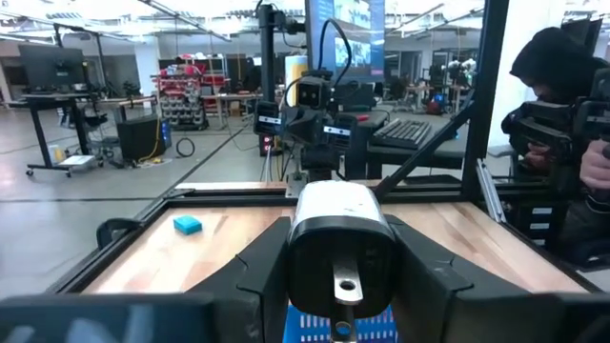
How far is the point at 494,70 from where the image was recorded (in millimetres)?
647

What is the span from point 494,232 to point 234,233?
50.1 centimetres

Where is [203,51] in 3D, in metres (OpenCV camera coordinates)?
(-1.609, -1.889, 4.740)

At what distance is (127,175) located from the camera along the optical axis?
11.410 feet

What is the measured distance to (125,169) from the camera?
3699 mm

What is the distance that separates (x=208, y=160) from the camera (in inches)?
155.65

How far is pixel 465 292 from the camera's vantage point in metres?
0.058

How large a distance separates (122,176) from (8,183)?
3.771 feet

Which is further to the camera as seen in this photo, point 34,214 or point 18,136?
point 18,136

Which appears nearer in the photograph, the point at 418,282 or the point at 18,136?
the point at 418,282

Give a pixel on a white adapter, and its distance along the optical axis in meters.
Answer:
(340, 224), 0.086 meters

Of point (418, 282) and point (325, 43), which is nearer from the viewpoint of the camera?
point (418, 282)

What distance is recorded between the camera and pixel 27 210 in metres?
2.661

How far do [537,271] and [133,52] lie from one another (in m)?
5.487

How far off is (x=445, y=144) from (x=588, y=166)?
433 millimetres

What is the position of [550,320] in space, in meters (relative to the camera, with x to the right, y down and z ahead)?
(0.031, 0.019, 0.039)

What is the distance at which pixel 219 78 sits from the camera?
4848 mm

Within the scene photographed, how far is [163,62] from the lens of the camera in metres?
4.729
